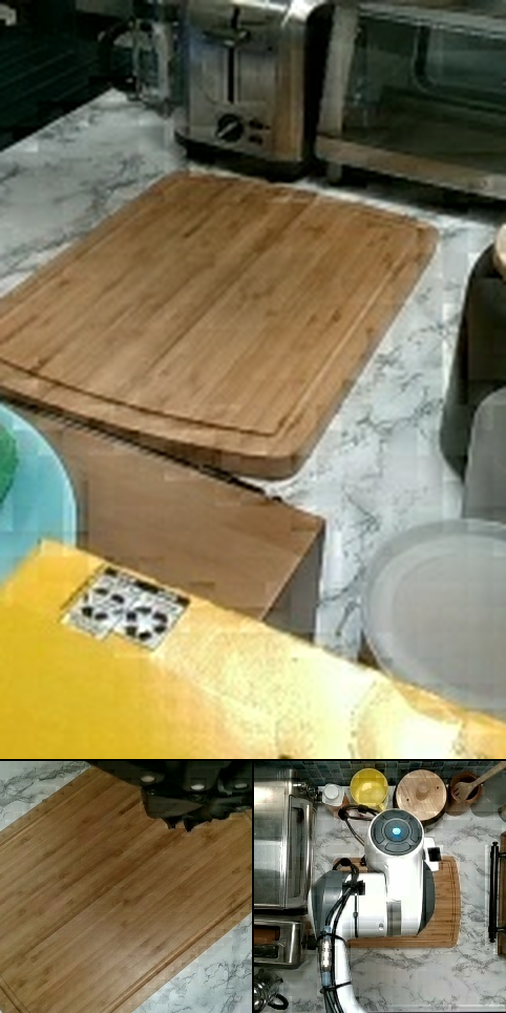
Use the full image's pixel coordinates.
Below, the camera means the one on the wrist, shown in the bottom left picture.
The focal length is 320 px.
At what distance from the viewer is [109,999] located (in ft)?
1.31

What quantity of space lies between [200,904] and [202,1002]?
0.12 m

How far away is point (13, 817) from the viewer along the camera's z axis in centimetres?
47.2

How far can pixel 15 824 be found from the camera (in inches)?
17.94

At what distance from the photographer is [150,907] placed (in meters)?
0.42

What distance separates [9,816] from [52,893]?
5.57 inches

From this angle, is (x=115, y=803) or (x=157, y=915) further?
(x=115, y=803)

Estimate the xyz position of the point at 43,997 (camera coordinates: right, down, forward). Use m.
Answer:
(-0.102, 0.137, 0.402)

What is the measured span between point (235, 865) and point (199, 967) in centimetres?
14.2

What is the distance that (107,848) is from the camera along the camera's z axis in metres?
0.44

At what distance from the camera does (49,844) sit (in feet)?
1.46

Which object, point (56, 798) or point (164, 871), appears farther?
point (56, 798)

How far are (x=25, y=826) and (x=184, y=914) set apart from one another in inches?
9.80

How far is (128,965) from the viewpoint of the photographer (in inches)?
16.04

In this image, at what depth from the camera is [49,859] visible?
1.440 feet

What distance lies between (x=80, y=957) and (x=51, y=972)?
0.133 feet

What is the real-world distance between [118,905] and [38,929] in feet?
0.35

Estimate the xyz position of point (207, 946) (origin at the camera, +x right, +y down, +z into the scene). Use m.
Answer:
(0.104, 0.076, 0.415)

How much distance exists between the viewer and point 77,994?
0.40 meters

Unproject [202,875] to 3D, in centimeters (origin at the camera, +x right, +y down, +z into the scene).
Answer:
(10.0, -1.6, 42.8)
